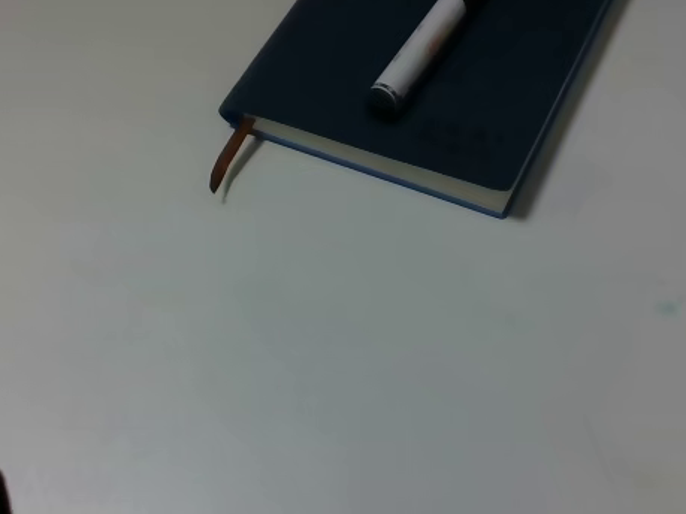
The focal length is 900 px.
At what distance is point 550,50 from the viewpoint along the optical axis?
45.0cm

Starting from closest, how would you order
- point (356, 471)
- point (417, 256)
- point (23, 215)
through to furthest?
point (356, 471) < point (417, 256) < point (23, 215)

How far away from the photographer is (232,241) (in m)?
0.420

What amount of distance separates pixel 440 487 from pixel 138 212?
0.636ft

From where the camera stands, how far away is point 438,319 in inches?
15.30

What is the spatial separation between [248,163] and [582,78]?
172mm

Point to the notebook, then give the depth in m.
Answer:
(513, 87), 0.438 m

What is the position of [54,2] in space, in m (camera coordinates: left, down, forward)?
(0.161, -0.142, 0.519)

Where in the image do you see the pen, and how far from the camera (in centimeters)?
[435, 33], 44.3 centimeters

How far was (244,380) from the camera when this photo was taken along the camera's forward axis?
0.380 metres

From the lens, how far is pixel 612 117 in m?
0.444

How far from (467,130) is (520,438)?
148 millimetres

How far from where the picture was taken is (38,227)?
1.418ft

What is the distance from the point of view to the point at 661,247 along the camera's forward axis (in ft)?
1.315

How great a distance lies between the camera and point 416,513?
34.3 centimetres

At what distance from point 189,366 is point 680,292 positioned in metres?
0.212

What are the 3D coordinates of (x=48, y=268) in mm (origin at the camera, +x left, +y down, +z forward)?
(135, 5, 419)

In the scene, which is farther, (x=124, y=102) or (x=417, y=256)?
(x=124, y=102)

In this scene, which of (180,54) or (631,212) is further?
(180,54)
